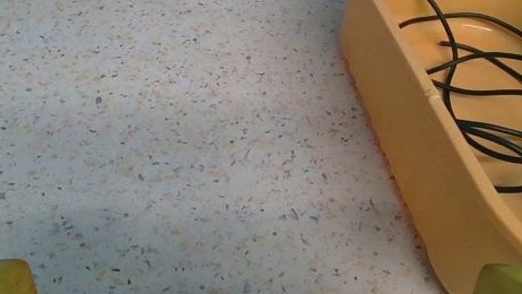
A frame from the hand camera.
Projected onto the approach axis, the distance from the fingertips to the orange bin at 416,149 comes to 9.7 cm.
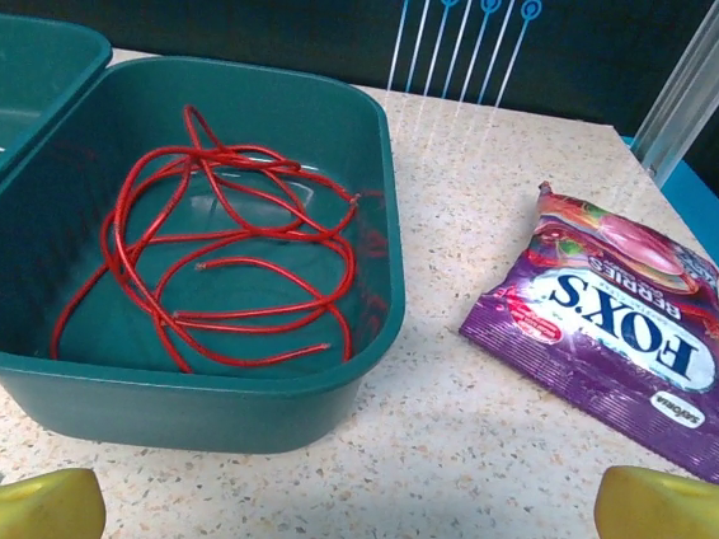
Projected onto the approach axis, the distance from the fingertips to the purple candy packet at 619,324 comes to 14.4 cm.
